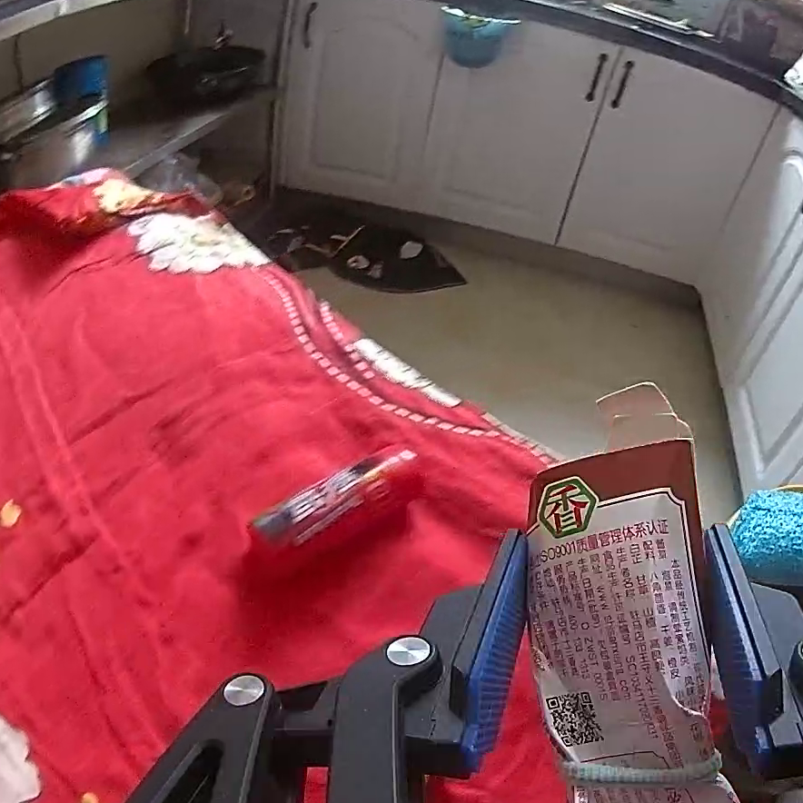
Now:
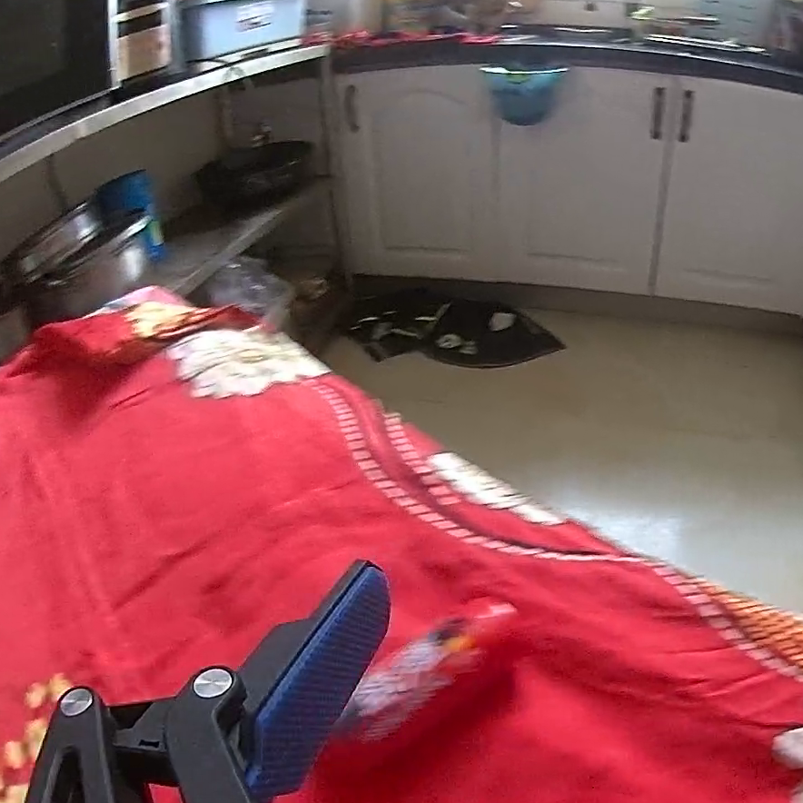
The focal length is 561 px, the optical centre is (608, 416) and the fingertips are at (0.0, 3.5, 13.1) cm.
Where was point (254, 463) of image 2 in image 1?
[206, 327]
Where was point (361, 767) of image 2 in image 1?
[285, 570]
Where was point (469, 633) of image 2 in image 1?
[381, 468]
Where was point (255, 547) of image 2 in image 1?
[203, 394]
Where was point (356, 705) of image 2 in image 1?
[287, 513]
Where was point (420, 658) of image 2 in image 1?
[340, 482]
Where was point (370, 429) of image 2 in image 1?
[306, 311]
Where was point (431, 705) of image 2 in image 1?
[346, 519]
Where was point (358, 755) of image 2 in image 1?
[283, 557]
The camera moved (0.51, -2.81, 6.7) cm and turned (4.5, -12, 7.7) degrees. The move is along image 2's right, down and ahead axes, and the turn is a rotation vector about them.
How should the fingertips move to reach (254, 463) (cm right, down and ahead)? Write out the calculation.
Match in image 1: (206, 327)
Lens distortion: too large to triangulate
Estimated depth ≈ 27.1 cm
Right of the camera ≈ -20.0 cm
Down from the camera ≈ 2.7 cm
From the fingertips = (right, down, depth) - fingertips = (-20.0, 2.7, 27.1) - (0.0, 3.5, 13.1) = (-20.0, -0.8, 14.0) cm
Is that point where the fingertips would close? no
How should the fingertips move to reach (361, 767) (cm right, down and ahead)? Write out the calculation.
Match in image 1: (285, 570)
Lens distortion: too large to triangulate
Estimated depth ≈ 15.8 cm
Right of the camera ≈ -8.9 cm
Down from the camera ≈ 12.6 cm
From the fingertips = (right, down, depth) - fingertips = (-8.9, 12.6, 15.8) - (0.0, 3.5, 13.1) = (-8.9, 9.1, 2.7) cm
Is that point where the fingertips would close? no
